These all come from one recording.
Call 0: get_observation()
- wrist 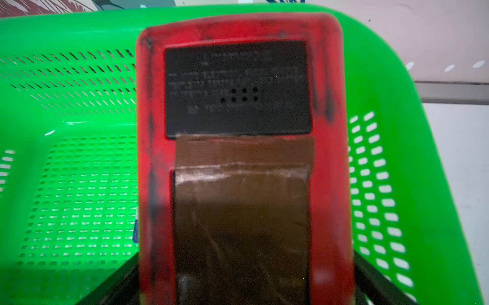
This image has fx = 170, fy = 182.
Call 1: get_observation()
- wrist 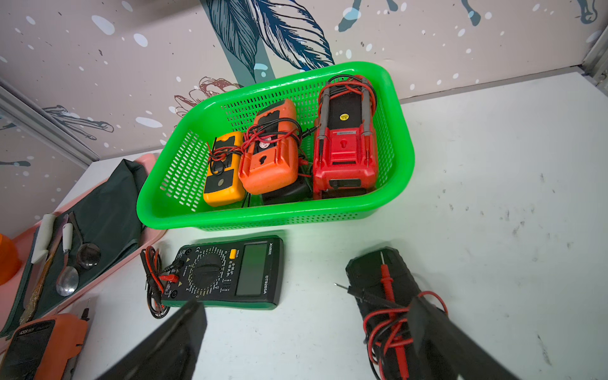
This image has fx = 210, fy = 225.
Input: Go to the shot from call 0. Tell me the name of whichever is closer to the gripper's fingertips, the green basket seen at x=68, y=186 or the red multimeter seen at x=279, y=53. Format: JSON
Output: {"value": "red multimeter"}
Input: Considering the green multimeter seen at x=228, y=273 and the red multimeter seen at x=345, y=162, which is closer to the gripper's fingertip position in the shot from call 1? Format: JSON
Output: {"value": "red multimeter"}
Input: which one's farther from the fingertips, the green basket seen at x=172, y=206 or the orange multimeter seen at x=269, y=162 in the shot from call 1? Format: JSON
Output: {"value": "green basket"}
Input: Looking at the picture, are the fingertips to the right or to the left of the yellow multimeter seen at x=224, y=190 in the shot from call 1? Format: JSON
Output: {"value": "right"}
